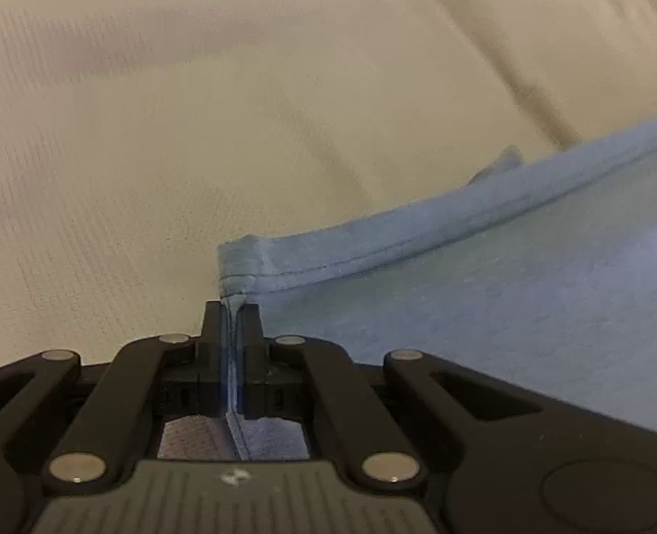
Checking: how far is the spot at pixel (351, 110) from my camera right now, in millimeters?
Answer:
261 millimeters
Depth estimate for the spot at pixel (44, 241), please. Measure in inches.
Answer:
8 inches
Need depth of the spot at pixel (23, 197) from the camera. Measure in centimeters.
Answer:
20 centimeters
